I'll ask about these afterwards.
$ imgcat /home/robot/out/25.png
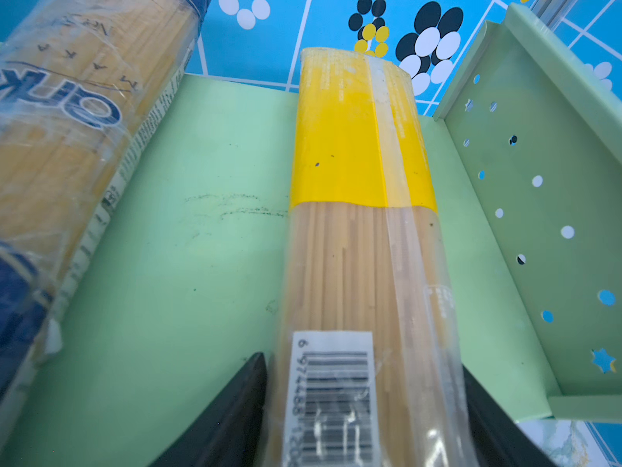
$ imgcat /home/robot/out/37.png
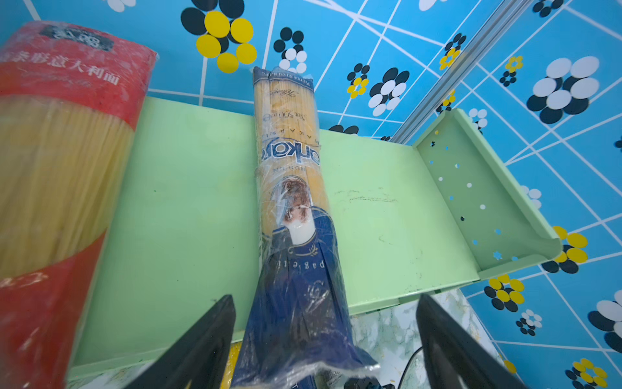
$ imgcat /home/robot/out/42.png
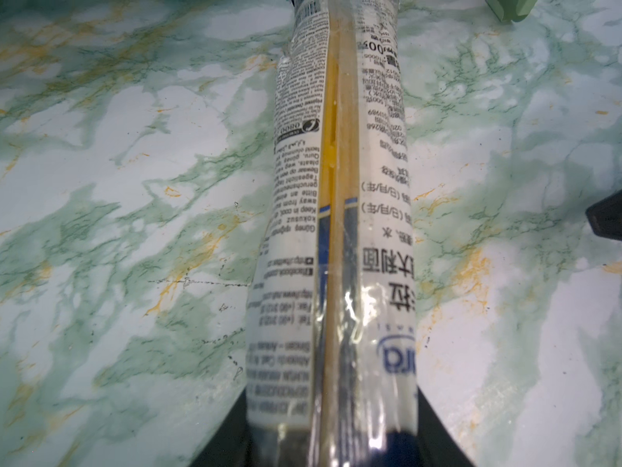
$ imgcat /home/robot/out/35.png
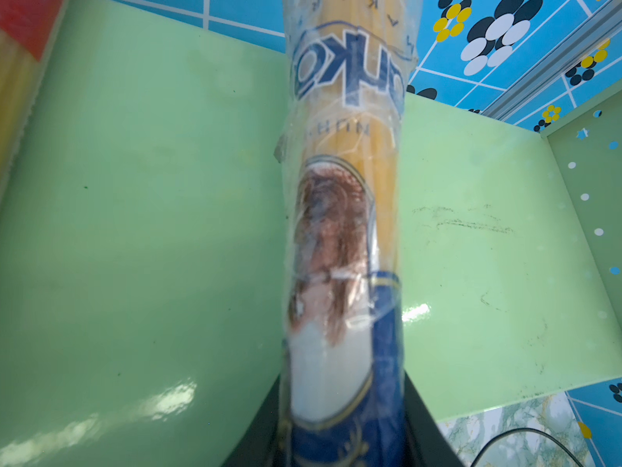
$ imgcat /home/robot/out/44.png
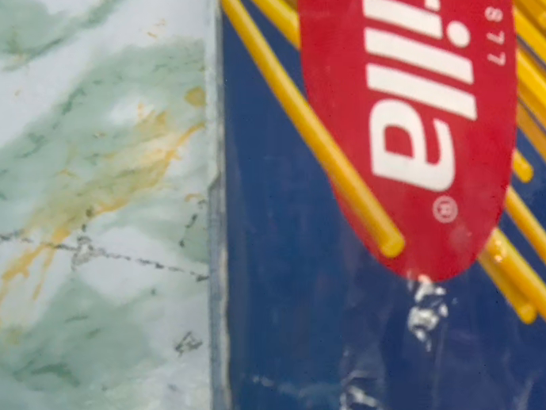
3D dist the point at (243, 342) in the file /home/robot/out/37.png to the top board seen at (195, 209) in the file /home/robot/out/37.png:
9 centimetres
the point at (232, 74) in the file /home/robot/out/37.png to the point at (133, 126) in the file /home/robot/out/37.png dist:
25 centimetres
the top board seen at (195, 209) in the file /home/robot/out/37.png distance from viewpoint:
17 centimetres
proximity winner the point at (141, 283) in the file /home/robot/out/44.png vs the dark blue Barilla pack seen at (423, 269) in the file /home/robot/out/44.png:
the dark blue Barilla pack seen at (423, 269) in the file /home/robot/out/44.png
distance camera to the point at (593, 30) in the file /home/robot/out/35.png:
38 centimetres
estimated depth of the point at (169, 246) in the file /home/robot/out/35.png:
11 centimetres
